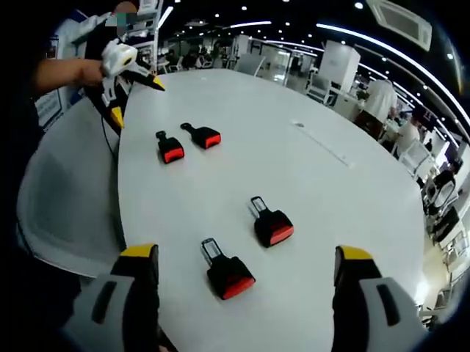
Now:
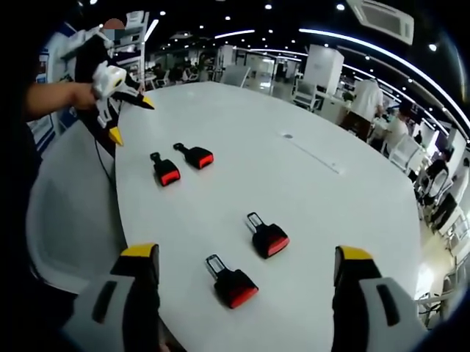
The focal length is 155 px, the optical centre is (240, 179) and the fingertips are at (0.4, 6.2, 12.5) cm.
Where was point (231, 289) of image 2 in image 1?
[226, 278]
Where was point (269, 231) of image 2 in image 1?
[273, 218]
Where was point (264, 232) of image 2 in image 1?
[268, 218]
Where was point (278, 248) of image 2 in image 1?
[281, 238]
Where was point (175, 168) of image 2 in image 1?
[179, 146]
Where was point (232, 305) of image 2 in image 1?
[224, 296]
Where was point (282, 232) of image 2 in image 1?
[287, 220]
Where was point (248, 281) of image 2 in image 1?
[245, 270]
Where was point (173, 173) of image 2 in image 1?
[177, 151]
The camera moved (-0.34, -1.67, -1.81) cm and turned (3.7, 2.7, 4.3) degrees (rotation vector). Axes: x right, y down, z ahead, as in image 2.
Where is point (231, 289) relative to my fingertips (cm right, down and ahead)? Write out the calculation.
Match in image 1: (226, 278)
Lens distortion: too large to triangulate
Depth by eye ≈ 16.9 cm
Right of the camera ≈ -1.1 cm
Down from the camera ≈ 14.7 cm
Offset = (right, down, depth) - fingertips = (-1.1, 14.7, 16.9) - (0.4, 6.2, 12.5) = (-1.5, 8.5, 4.4) cm
Is that point where the fingertips would close? no
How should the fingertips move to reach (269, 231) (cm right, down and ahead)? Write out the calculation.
Match in image 1: (273, 218)
Lens distortion: small
With the camera's turn undone = (273, 218) rotated by (-3.7, -2.7, -4.3) degrees = (269, 226)
Shift in y = 226 - 231 = -5 px, too small to triangulate
Depth by eye ≈ 24.1 cm
Right of the camera ≈ 4.7 cm
Down from the camera ≈ 8.5 cm
Offset = (right, down, depth) - fingertips = (4.7, 8.5, 24.1) - (0.4, 6.2, 12.5) = (4.3, 2.3, 11.6) cm
Is that point where the fingertips would close? no
